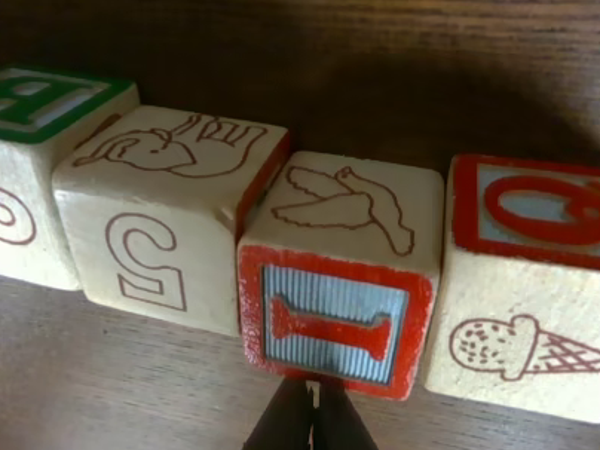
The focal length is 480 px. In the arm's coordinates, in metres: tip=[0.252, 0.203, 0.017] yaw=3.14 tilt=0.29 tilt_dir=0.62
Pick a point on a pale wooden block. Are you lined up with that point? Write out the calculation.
Pale wooden block: at (566, 290)
Spot straight below the gripper: (336, 307)
Gap right in the picture ≈ 0.036 m
Gap up in the picture ≈ 0.040 m
Picture right, in the arm's axes = (cos(yaw), sin(yaw)) = (cos(3.14), sin(3.14)) = (-1.000, 0.002)
Picture up, in the arm's axes = (-sin(yaw), cos(yaw)) = (-0.002, -1.000)
Move = gap right · picture right + gap up · picture up = 0.036 · (-1.000, 0.002) + 0.040 · (-0.002, -1.000) = (-0.036, -0.040) m
Goal = tip + move = (0.252, 0.203) + (-0.036, -0.040) = (0.216, 0.163) m
Length of the move = √((-0.036)² + (-0.040)²) = 0.054 m
Lined up (within 0.02 m)? 0.054 ≥ 0.02, so no
